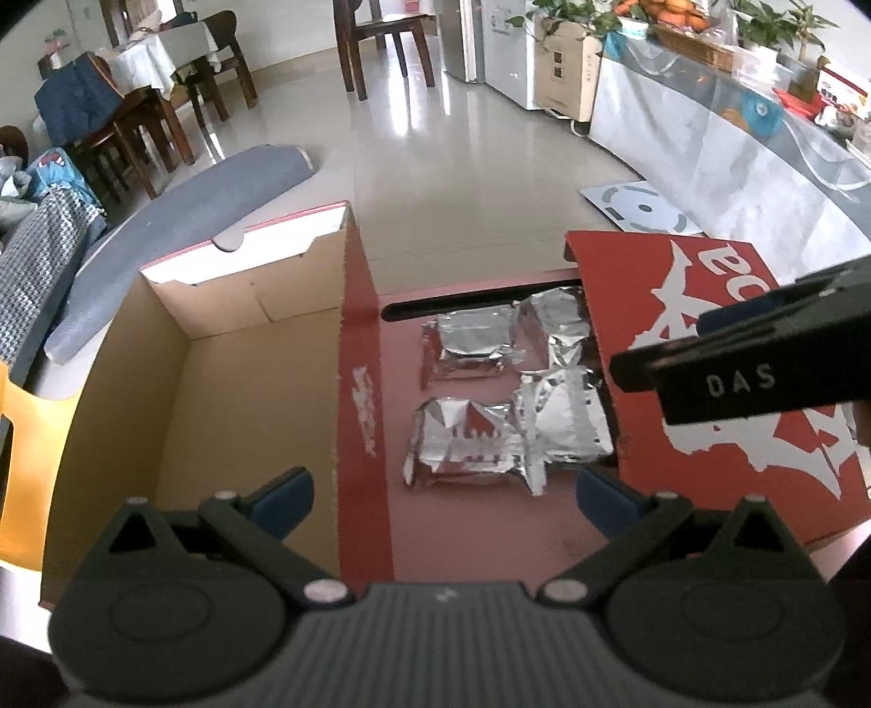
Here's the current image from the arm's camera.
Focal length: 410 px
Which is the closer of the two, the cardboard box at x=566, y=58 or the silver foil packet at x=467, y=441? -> the silver foil packet
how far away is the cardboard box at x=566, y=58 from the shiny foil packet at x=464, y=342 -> 124.9 cm
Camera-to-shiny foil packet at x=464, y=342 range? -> 32.0 cm
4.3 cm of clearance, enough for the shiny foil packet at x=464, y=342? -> no
